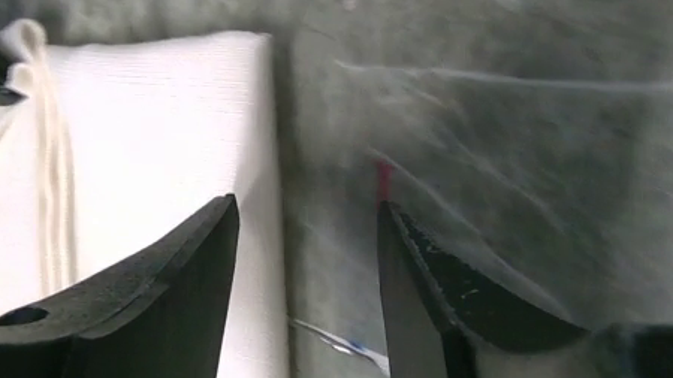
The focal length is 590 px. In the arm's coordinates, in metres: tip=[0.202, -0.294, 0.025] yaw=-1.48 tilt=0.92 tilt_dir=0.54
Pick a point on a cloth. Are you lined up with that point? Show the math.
Cloth: pixel (57, 184)
Spot straight below the gripper: (334, 204)
Error right in the picture ≈ -0.111 m
Error up in the picture ≈ -0.003 m
Picture right, in the arm's axes = (cos(yaw), sin(yaw)) = (cos(-1.48), sin(-1.48)) = (0.091, -0.996)
Picture up, in the arm's axes = (-sin(yaw), cos(yaw)) = (0.996, 0.091)
Move = error right * picture right + error up * picture up = -0.111 * (0.091, -0.996) + (-0.003) * (0.996, 0.091) = (-0.013, 0.110) m
Goal = tip + move = (0.202, -0.294) + (-0.013, 0.110) = (0.189, -0.184) m
Length of the move = sqrt((-0.013)^2 + 0.110^2) = 0.111 m
Lined up (within 0.02 m)? 0.111 >= 0.02, so no
